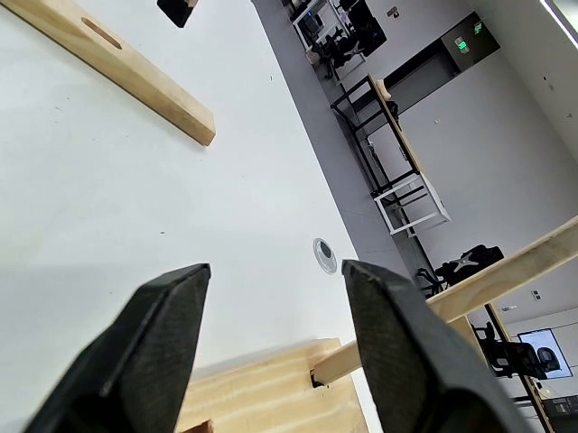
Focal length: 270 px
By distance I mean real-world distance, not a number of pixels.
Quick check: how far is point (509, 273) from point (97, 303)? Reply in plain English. Between point (509, 273) and point (97, 303), the distance is 240 mm.
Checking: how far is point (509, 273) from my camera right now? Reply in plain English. Judging by eye, point (509, 273) is 165 mm from the camera.
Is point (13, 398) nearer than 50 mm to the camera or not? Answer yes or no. No.
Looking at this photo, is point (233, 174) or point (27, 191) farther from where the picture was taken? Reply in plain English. Comparing point (27, 191) and point (233, 174), the more distant object is point (233, 174).
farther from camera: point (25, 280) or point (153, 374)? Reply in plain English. Between point (25, 280) and point (153, 374), the more distant from the lens is point (25, 280).
